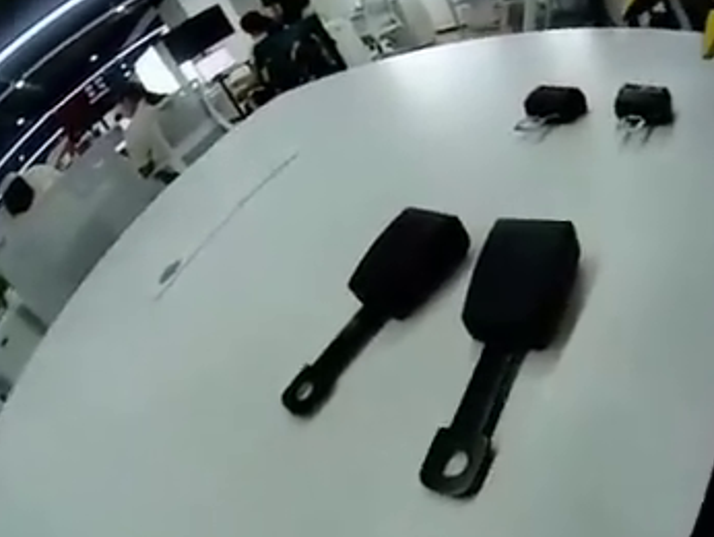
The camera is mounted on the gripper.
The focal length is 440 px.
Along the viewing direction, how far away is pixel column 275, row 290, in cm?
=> 36.8
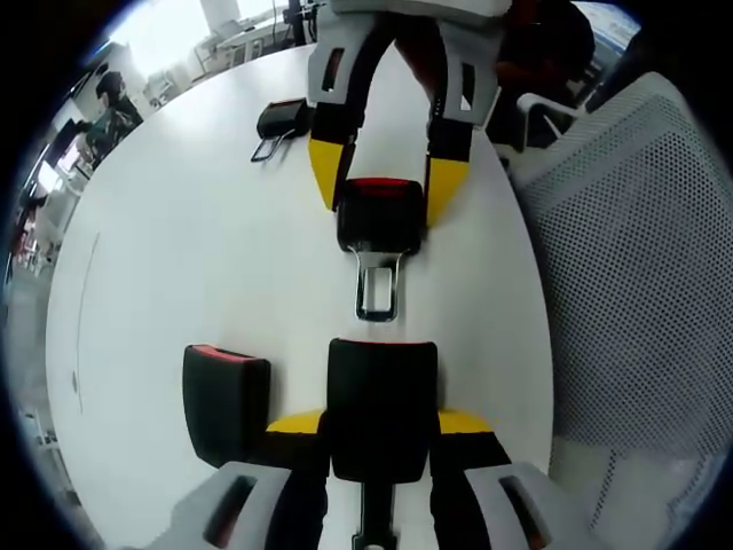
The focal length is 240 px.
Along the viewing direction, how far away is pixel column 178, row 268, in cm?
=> 15.0
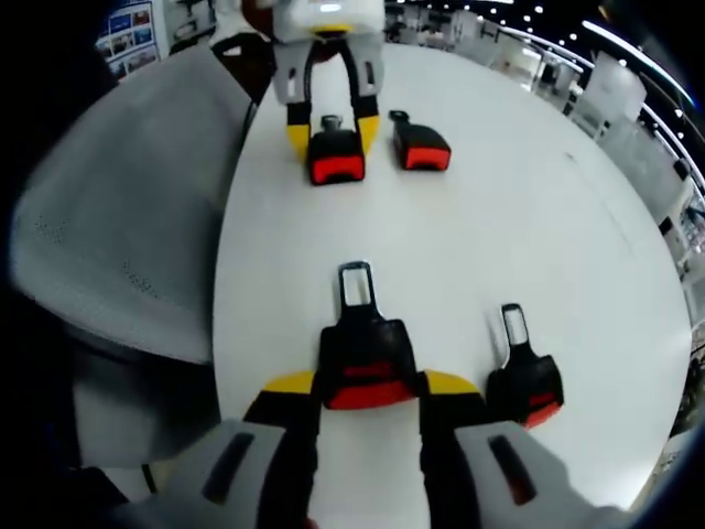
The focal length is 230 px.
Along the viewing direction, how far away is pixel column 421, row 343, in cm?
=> 14.0
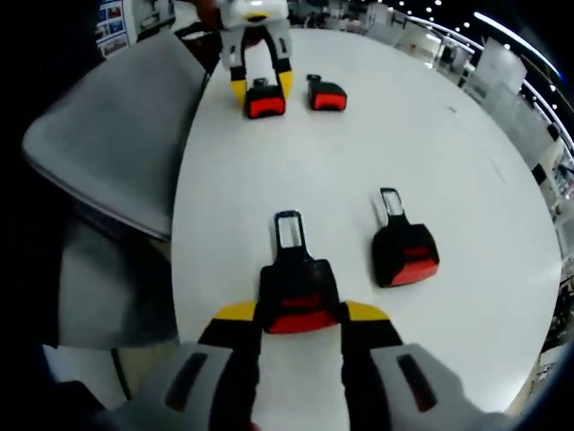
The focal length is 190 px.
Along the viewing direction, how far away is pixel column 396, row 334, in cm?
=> 6.5
